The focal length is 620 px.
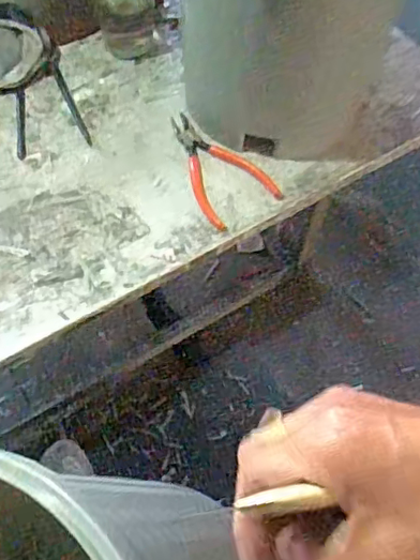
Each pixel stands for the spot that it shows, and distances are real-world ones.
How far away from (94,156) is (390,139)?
0.332 metres

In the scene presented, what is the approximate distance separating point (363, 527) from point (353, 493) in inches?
0.46

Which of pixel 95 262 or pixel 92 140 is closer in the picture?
pixel 95 262

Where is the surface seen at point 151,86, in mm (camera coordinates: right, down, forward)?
(-70, -232, 727)

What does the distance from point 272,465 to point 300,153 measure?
0.496 m

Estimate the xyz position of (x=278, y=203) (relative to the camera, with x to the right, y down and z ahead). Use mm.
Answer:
(71, -80, 650)

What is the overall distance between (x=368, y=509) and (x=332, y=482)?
1.5 cm

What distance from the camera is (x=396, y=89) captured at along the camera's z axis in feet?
2.432

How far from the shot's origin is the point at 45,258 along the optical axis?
61.6 cm

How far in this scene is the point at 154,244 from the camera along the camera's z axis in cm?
62.9

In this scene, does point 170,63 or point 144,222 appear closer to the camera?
point 144,222

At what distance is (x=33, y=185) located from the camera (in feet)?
2.172

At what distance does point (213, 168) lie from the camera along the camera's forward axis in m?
0.672

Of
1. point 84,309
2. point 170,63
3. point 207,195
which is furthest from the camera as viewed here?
point 170,63

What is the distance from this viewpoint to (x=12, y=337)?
0.573m

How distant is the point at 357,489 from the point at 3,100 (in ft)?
2.125

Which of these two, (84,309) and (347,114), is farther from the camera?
(347,114)

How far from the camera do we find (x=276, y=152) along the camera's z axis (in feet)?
2.215

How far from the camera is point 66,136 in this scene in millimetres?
692

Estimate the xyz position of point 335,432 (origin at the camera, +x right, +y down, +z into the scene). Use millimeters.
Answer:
(45, 55, 228)

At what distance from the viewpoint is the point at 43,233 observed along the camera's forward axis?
62.7 centimetres

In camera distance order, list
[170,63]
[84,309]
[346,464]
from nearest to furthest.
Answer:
[346,464], [84,309], [170,63]

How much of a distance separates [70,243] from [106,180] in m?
0.087
